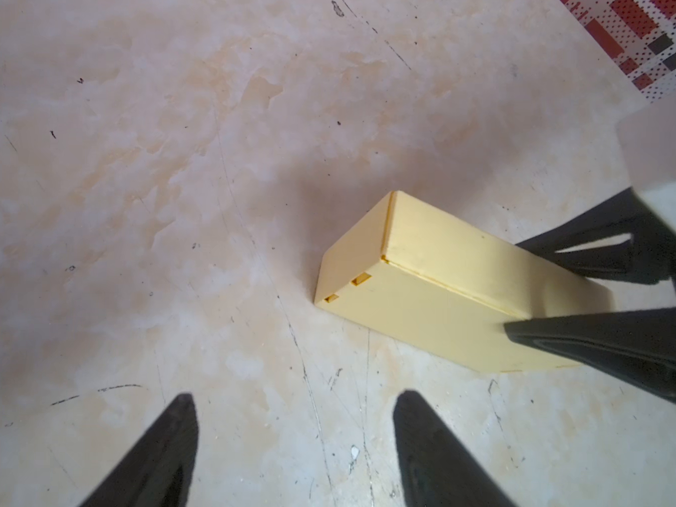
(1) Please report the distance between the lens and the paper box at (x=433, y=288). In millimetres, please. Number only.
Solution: 174
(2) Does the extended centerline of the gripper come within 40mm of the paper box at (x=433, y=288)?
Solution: No.
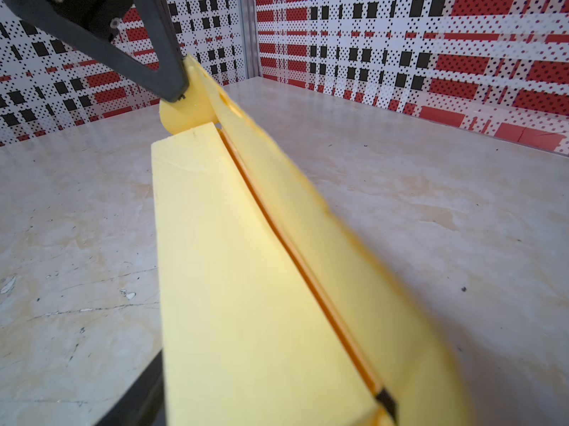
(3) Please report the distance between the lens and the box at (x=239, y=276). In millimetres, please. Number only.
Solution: 70
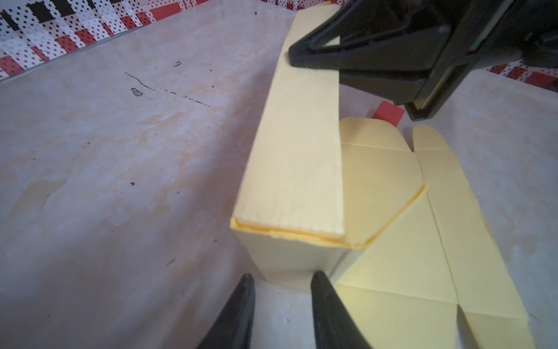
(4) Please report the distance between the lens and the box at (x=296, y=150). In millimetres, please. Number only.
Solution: 88
